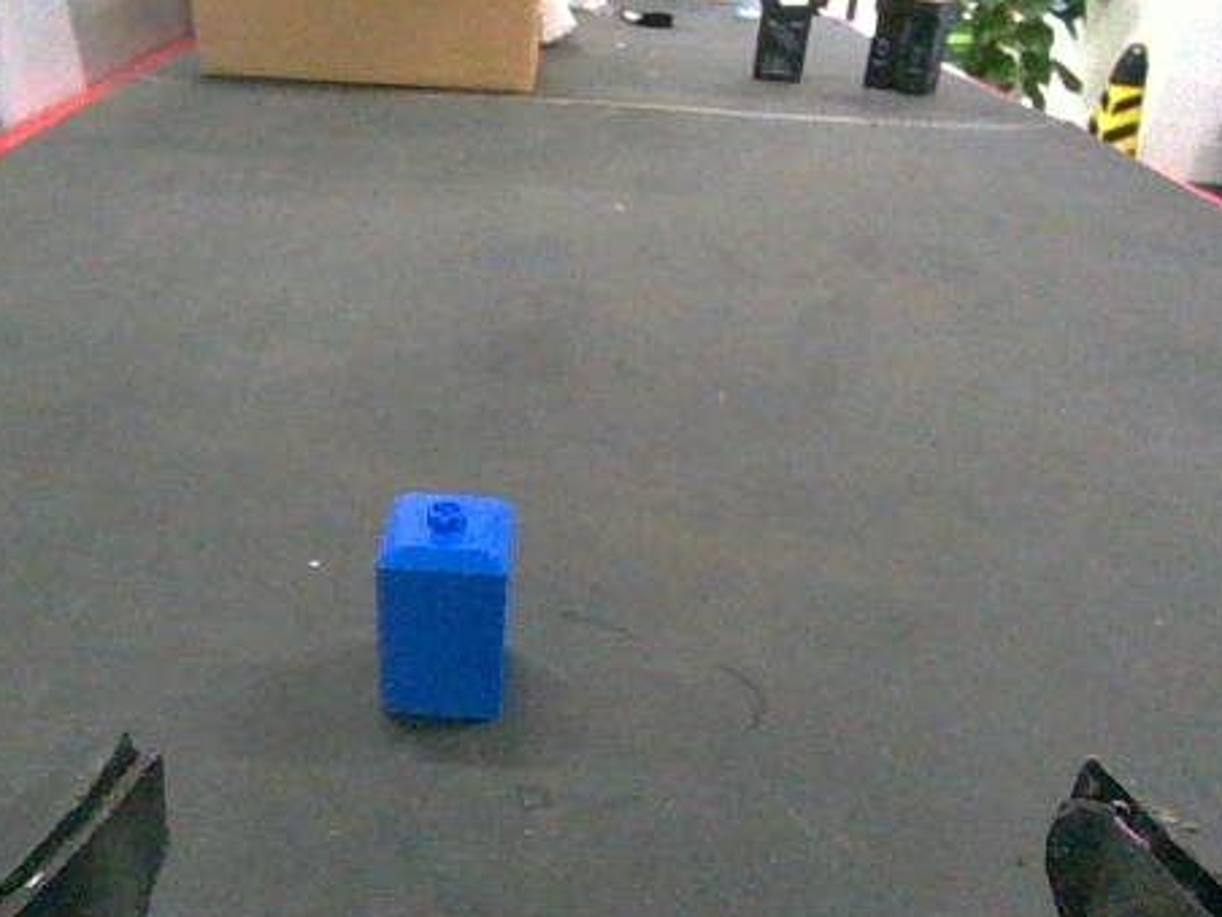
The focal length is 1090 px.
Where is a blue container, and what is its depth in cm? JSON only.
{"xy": [444, 542], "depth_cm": 37.1}
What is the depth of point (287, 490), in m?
0.536
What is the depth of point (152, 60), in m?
1.574
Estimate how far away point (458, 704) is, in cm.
39.3
